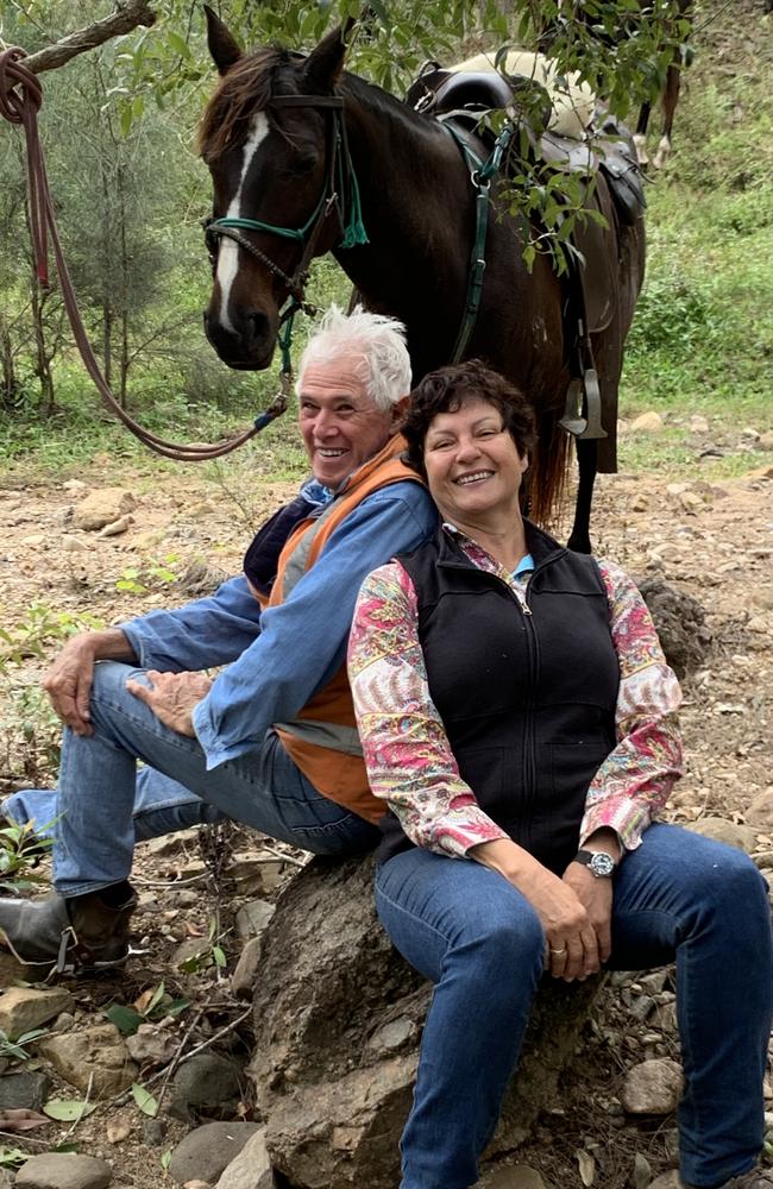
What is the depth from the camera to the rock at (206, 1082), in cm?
259.0
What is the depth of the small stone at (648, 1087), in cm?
237.5
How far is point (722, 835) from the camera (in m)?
3.260
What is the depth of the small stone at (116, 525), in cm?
652.3
